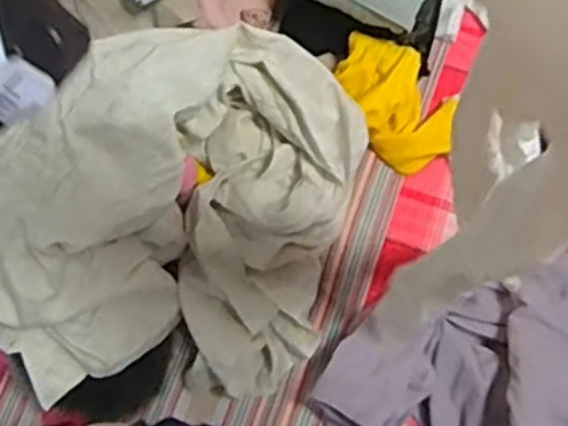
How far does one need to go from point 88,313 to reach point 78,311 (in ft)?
0.04

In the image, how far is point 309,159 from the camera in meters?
0.89

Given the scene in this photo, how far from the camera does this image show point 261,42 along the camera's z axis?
882 millimetres

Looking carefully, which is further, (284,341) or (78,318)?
(284,341)

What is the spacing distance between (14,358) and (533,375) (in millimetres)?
549

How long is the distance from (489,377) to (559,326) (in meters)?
0.09

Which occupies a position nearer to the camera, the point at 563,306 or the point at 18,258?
the point at 18,258

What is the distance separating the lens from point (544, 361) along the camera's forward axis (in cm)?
86.7

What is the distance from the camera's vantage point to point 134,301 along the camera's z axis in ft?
2.79

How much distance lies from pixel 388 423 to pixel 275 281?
7.82 inches

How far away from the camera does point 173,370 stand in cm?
92.2

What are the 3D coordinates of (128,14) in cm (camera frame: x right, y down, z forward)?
(-19.6, -25.2, 99.0)

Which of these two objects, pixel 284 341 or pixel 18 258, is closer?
pixel 18 258

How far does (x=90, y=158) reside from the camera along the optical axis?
2.668 feet

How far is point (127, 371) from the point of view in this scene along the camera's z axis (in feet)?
2.84

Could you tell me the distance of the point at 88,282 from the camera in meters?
0.81

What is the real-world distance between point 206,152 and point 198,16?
0.620 feet

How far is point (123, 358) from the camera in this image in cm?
85.5

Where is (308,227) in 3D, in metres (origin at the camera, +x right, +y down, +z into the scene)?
(0.026, 0.016, 0.879)

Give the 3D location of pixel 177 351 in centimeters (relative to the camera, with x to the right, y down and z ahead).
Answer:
(-12.7, 16.5, 93.7)

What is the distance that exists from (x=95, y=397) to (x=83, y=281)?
0.14m
